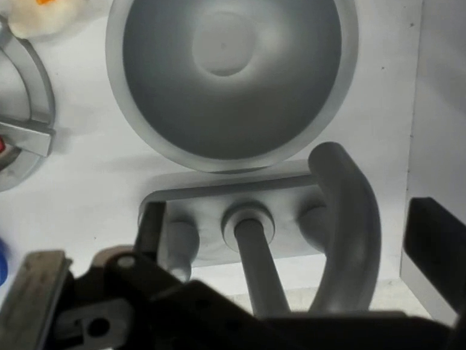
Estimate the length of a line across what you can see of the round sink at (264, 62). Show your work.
Actual span ≈ 16.3 cm
Opposite edges: (106, 62), (356, 62)
Span in the image = 356 − 106 = 250 px
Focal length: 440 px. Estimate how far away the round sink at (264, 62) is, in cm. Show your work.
Depth = focal length × actual span ÷ span in the image = 440 × 16.3 ÷ 250 = 28.7 cm
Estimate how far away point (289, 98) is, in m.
0.303
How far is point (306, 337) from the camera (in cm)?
9.0
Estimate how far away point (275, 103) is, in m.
0.304
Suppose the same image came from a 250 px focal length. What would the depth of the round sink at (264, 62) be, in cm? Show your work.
Depth = focal length × actual span ÷ span in the image = 250 × 16.3 ÷ 250 = 16.3 cm
